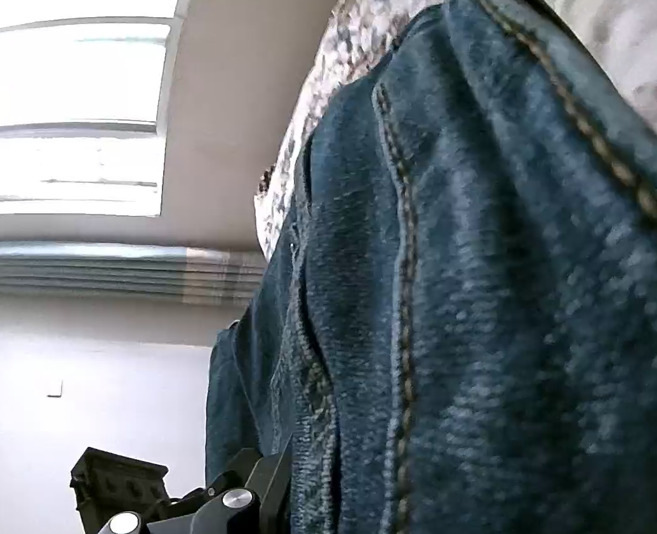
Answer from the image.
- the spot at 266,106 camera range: 5.1ft
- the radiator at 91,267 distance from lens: 6.3ft
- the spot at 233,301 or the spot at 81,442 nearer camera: the spot at 81,442
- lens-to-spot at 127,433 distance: 5.9ft
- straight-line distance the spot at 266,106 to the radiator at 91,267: 4.2ft
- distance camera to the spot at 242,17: 4.1ft
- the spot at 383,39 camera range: 2.0ft
